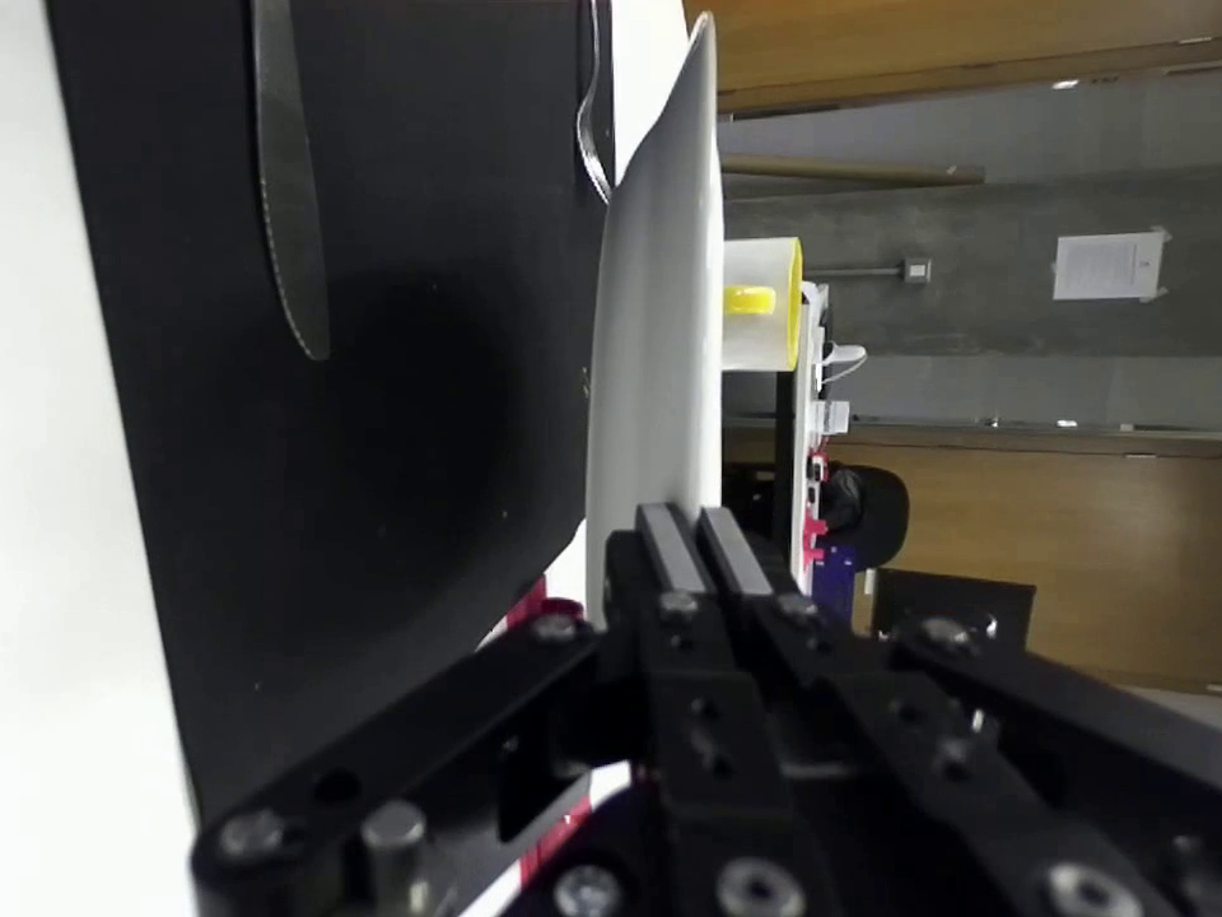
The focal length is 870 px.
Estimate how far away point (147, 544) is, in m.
0.184
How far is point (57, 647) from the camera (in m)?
0.164
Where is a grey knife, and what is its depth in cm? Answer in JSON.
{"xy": [293, 217], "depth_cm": 22.0}
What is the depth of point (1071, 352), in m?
3.900
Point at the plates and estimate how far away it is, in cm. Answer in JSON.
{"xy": [649, 344], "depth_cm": 19.8}
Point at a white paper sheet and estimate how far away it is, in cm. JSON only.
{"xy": [1108, 265], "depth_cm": 380.2}
